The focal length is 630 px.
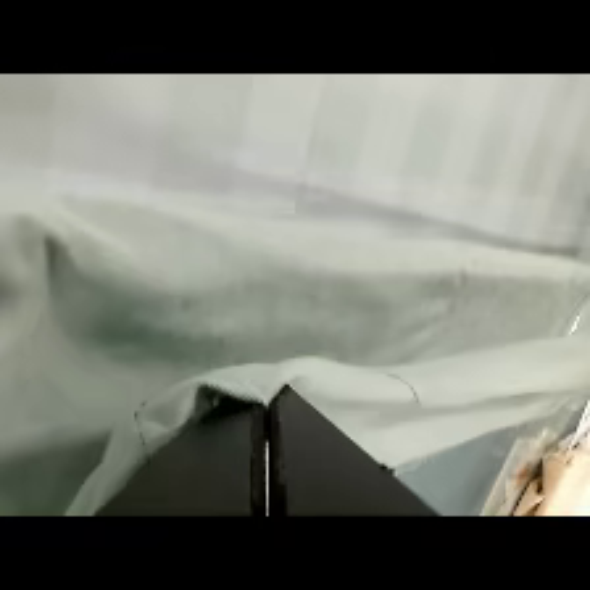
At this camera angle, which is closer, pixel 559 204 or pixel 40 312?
pixel 40 312

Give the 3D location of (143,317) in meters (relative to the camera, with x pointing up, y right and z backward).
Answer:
(-0.005, -0.052, -0.249)

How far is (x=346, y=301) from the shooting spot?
0.346 metres

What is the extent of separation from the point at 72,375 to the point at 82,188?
0.232ft

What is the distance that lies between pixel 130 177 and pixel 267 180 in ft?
0.223

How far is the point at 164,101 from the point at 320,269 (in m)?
0.126

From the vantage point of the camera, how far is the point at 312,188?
0.961ft

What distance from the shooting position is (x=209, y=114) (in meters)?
0.237

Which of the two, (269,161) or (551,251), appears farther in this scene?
(551,251)

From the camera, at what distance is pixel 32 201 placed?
20.1 centimetres

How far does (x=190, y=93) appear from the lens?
22.9cm

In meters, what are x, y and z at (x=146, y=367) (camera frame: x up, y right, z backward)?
(-0.026, -0.053, -0.260)

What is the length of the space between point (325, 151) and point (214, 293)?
84mm

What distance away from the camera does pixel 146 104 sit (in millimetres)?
218

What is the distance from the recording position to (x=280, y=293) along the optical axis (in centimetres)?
30.4

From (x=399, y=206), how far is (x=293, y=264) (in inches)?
3.25

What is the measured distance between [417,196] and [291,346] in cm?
11.5

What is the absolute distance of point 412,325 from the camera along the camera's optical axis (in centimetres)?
40.8

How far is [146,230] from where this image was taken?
0.774 feet

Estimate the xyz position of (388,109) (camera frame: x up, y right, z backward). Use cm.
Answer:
(9.7, 5.6, -31.1)

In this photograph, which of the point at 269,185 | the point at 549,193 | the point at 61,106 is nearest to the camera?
the point at 61,106

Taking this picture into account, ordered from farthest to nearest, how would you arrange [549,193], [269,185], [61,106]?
[549,193] → [269,185] → [61,106]

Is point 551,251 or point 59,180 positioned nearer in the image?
point 59,180
